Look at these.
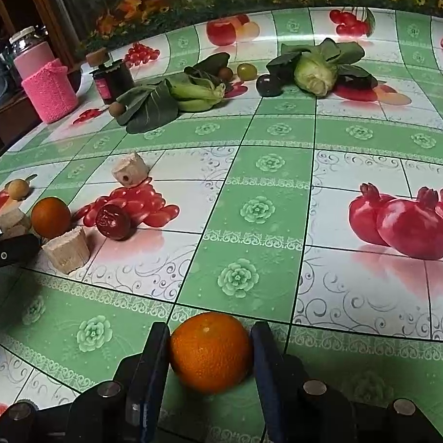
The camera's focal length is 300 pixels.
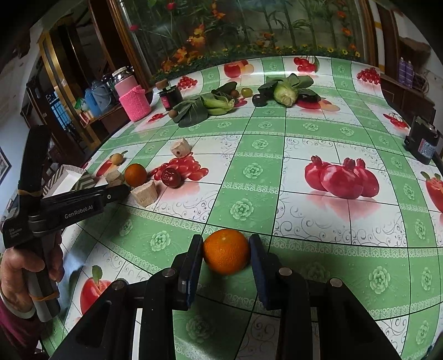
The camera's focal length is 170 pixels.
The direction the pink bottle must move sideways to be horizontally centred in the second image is right.
